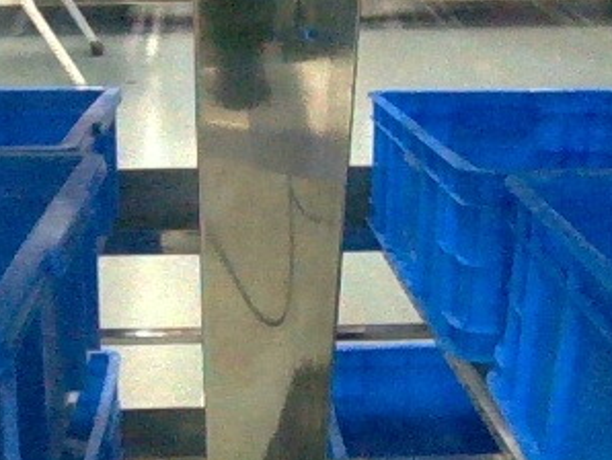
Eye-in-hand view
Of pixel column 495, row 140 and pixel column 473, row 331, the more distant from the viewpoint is pixel column 495, row 140.
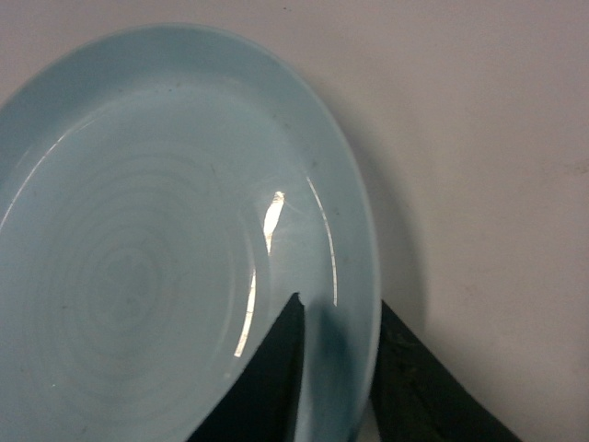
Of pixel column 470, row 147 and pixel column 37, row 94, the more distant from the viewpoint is pixel column 37, row 94.
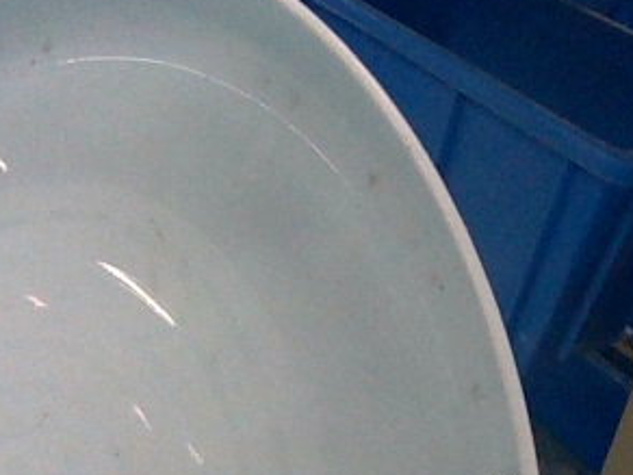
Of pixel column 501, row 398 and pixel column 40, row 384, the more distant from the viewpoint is pixel column 40, row 384.
